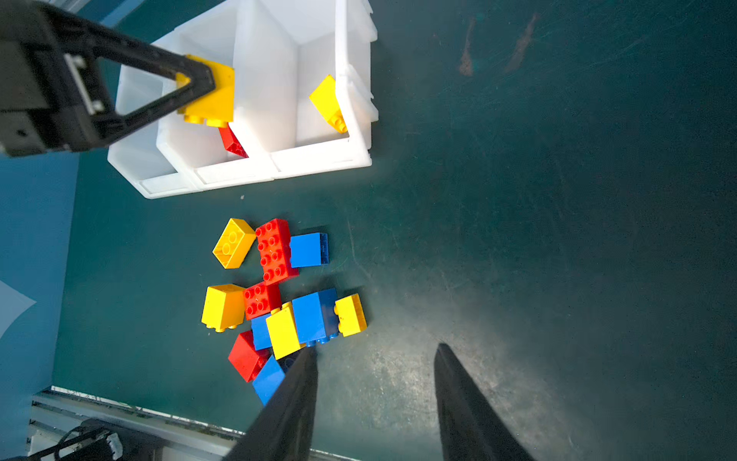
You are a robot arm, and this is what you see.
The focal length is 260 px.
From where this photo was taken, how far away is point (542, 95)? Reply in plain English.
Point (542, 95) sits 220 millimetres from the camera.
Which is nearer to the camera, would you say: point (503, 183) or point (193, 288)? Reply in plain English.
From the camera's viewpoint, the closer of point (503, 183) and point (193, 288) is point (503, 183).
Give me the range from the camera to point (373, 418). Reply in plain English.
From the viewpoint of this photo, point (373, 418) is 239 millimetres away.
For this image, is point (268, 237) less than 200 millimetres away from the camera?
Nope.
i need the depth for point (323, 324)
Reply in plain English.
From the lens, point (323, 324) is about 239 millimetres away.
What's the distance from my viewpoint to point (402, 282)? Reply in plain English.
Point (402, 282) appears at a camera distance of 246 millimetres.
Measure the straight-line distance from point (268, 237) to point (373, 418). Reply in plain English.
Point (268, 237) and point (373, 418) are 201 millimetres apart.
